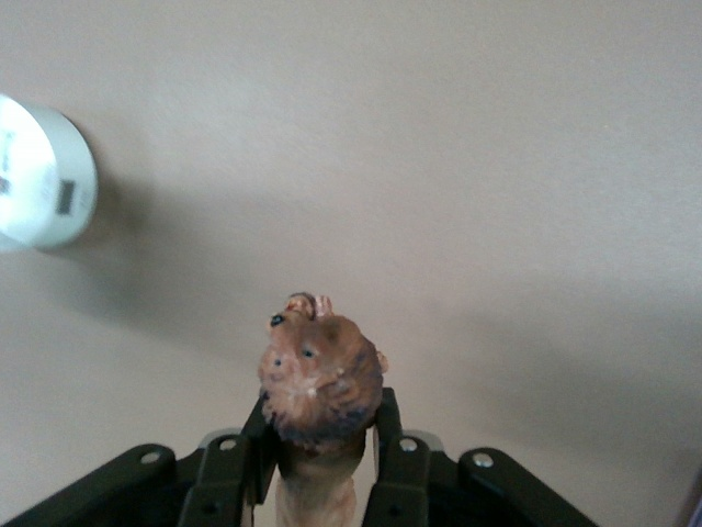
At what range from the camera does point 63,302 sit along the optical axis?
36.8cm

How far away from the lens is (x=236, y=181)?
1.048 ft

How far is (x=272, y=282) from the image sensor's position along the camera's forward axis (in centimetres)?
32.5

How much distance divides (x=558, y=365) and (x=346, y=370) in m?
0.234

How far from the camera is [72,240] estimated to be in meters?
0.357

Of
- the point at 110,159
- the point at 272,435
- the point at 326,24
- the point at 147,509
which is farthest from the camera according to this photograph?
the point at 110,159

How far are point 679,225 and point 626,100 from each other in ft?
0.277

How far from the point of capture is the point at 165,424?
14.33 inches

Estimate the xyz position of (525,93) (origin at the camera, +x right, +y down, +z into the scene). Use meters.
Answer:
(0.110, -0.112, 0.271)

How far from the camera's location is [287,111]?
0.997 feet

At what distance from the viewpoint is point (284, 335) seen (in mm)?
112

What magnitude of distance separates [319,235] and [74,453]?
0.314m

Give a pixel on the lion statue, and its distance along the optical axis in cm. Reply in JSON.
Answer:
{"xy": [320, 385], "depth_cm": 10.4}

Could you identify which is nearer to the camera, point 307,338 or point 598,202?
point 307,338

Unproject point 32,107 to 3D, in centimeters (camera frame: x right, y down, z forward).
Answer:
(-24.4, -12.2, 32.0)

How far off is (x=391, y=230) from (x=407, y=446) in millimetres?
200

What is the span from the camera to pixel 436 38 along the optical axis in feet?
0.908

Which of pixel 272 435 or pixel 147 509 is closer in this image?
pixel 147 509
